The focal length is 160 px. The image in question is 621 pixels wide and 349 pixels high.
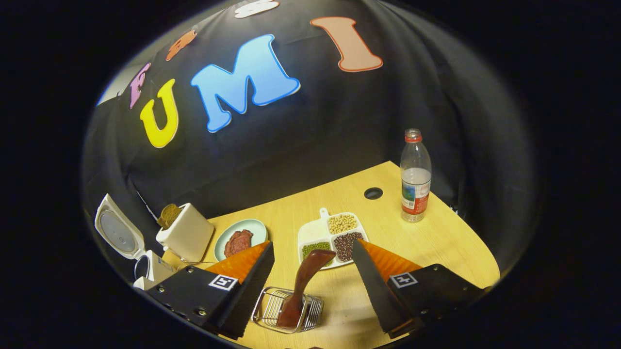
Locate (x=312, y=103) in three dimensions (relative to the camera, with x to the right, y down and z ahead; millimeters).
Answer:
(4, -223, 365)

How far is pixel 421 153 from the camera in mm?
189

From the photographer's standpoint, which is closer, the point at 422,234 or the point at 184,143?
the point at 422,234

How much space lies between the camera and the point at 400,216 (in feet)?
0.930

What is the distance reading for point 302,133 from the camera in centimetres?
40.7

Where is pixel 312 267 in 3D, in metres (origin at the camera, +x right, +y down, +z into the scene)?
(0.001, 0.098, 0.126)

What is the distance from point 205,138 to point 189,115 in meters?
0.124

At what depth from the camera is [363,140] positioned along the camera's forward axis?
0.418 meters

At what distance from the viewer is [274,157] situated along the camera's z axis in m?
0.443

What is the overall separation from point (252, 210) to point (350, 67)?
60.8 centimetres

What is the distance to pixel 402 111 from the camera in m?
0.370

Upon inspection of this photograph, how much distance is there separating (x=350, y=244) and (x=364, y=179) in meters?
0.229

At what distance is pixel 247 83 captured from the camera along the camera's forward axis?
329 mm

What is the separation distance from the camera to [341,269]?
0.236 m

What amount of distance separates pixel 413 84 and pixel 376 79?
0.139m

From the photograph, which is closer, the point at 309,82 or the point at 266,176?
the point at 309,82

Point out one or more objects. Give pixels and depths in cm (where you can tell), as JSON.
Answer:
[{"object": "dark wooden spoon", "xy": [304, 283], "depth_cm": 13.3}, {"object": "cooker", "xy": [145, 266]}, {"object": "white toaster", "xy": [187, 235], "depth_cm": 35.0}, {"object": "water bottle", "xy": [416, 177]}, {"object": "wire chopstick holder", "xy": [267, 310]}, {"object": "wooden table", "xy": [436, 233], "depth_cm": 20.7}]

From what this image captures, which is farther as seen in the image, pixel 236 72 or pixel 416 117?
pixel 416 117
